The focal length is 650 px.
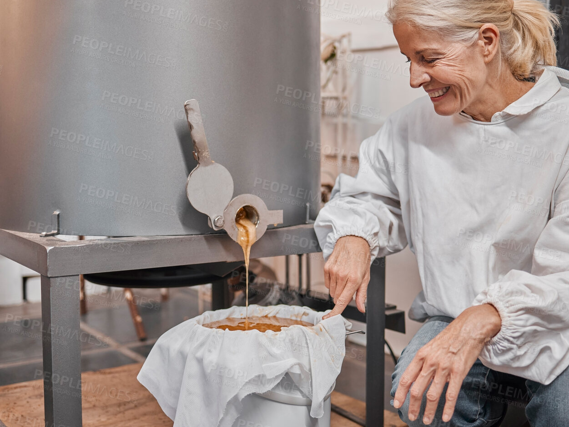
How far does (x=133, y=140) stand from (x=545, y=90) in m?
0.88

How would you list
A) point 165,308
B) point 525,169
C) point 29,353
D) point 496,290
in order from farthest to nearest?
point 165,308 > point 29,353 > point 525,169 > point 496,290

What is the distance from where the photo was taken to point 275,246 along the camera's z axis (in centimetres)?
160

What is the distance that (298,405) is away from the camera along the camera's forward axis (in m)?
1.32

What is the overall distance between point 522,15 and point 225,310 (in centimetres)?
93

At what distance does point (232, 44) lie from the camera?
1458 mm

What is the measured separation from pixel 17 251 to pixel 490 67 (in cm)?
109

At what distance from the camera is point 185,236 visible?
1451 mm

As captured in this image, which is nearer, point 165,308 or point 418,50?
point 418,50

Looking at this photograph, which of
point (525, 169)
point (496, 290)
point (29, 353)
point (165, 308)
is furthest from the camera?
point (165, 308)

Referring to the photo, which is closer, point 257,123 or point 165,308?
point 257,123

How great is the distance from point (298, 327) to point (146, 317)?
2.25m

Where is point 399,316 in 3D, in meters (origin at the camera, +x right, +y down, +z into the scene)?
(0.35, 0.31, 1.97)

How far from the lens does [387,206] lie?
5.26ft

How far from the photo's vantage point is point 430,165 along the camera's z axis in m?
1.49

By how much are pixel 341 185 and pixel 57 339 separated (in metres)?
0.76

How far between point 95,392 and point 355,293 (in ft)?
3.50

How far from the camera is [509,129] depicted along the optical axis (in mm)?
1372

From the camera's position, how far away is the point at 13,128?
1.49 m

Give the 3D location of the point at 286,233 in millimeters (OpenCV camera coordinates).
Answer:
(6, 50, 1617)

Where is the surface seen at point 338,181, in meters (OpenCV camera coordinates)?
(0.14, -0.08, 1.67)

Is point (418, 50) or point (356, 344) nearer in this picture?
point (418, 50)

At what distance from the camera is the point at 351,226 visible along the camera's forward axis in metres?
1.48
